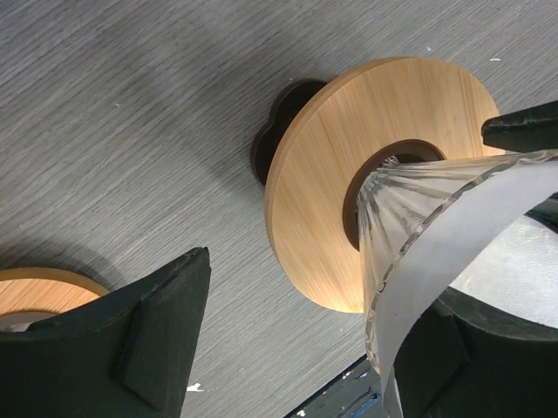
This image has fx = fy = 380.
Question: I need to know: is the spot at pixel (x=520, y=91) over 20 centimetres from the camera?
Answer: yes

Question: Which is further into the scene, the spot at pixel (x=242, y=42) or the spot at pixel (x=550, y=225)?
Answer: the spot at pixel (x=242, y=42)

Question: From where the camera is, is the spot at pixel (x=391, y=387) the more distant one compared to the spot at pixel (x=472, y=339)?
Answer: yes

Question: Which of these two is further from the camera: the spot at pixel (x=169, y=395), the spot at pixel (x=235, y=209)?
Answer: the spot at pixel (x=235, y=209)

